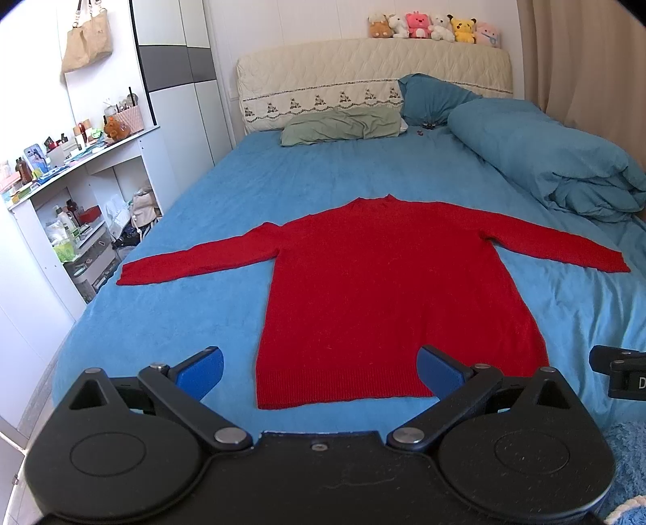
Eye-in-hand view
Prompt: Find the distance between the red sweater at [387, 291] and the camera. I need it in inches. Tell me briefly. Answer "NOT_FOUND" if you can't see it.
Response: Looks like 19.8 inches.

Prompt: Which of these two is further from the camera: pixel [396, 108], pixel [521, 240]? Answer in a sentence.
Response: I'd go with pixel [396, 108].

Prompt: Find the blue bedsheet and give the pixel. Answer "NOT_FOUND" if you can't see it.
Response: [169, 323]

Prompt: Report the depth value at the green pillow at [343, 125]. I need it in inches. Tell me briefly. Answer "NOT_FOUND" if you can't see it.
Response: Somewhere near 56.3 inches.

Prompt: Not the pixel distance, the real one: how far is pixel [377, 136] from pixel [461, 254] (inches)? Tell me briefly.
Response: 42.9 inches or so.

